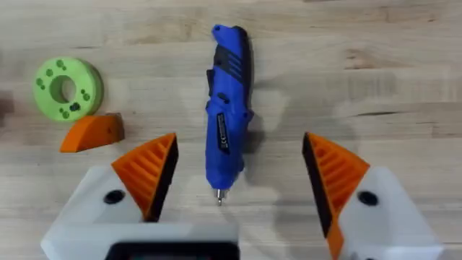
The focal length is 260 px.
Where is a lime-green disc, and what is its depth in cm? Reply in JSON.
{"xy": [61, 68], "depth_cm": 35.3}
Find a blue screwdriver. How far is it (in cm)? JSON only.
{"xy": [229, 114], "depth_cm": 31.8}
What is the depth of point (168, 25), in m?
0.358
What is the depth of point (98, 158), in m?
0.379
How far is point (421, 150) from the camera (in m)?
0.341
